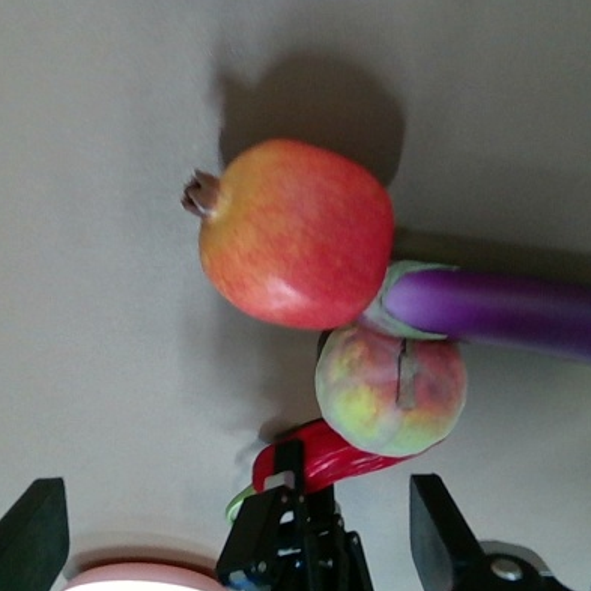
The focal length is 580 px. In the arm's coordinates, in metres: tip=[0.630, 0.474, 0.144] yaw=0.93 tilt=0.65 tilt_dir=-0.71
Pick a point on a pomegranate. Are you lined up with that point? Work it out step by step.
Pomegranate: pixel (295, 232)
Spot straight below the gripper: (254, 314)
Gap right in the image ≈ 0.014 m
Gap up in the image ≈ 0.030 m
Image right, in the arm's axes = (cos(yaw), sin(yaw)) = (cos(0.93), sin(0.93)) = (0.598, 0.802)
Image up, in the arm's axes = (-sin(yaw), cos(yaw)) = (-0.802, 0.598)
Move = gap right · image right + gap up · image up = 0.014 · (0.598, 0.802) + 0.030 · (-0.802, 0.598) = (-0.016, 0.029) m
New position = tip + move = (0.630, 0.474) + (-0.016, 0.029) = (0.614, 0.503) m
Length of the move = √((-0.016)² + 0.029²) = 0.033 m
Lined up (within 0.02 m)? 0.033 ≥ 0.02, so no
